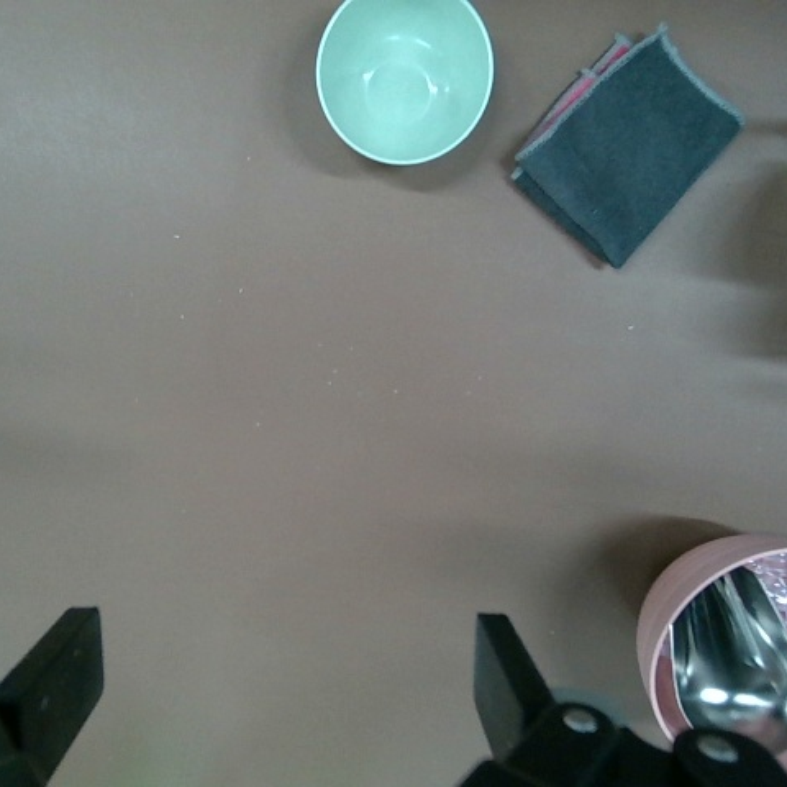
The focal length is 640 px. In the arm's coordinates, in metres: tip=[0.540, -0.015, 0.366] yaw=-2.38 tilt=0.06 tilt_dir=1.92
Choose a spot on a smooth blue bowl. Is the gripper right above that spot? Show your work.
Smooth blue bowl: pixel (405, 69)
Spot straight below the gripper: (329, 390)
Offset right in the image ≈ 0.060 m
Offset up in the image ≈ 0.243 m
Image right, in the arm's axes = (cos(yaw), sin(yaw)) = (cos(-2.38), sin(-2.38)) = (-0.724, -0.690)
Image up, in the arm's axes = (-sin(yaw), cos(yaw)) = (0.690, -0.724)
Move = offset right × image right + offset up × image up = 0.060 × (-0.724, -0.690) + 0.243 × (0.690, -0.724) = (0.124, -0.217) m
Goal = tip + move = (0.540, -0.015) + (0.124, -0.217) = (0.664, -0.232) m
Distance to move = √(0.124² + (-0.217)²) = 0.250 m
Lined up (within 0.02 m)? 0.250 ≥ 0.02, so no
